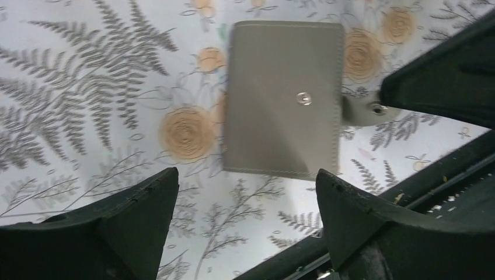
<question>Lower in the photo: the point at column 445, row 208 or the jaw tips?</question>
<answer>the point at column 445, row 208</answer>
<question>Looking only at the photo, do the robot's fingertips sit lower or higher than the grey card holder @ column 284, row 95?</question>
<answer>lower</answer>
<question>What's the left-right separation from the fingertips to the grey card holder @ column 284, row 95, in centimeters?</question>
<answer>right: 2.7 cm</answer>
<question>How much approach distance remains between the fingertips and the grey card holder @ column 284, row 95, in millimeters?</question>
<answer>57 mm</answer>
